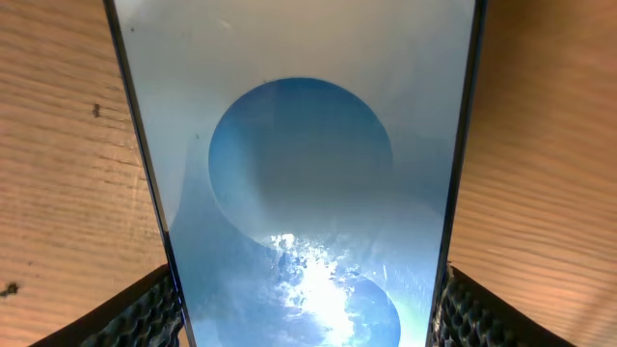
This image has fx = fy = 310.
Operator: In terms of distance to the camera, which is greater: the point at (16,267) or the point at (352,75)?
Robot: the point at (16,267)
Operator: What depth does the camera see the point at (373,16) at?
Robot: 6.2 cm
Operator: Which object, the point at (46,157) or the point at (602,316), has more distance to the camera?
Robot: the point at (602,316)
Operator: Tell me if the point at (94,253) is beyond 5.5 cm from the camera. (Y/N)
Robot: Y
Operator: how far away is the point at (566,134) from the camera in this shot
Robot: 10.1 cm
Operator: dist the point at (94,253) to the point at (566,134)?
Robot: 16.9 cm
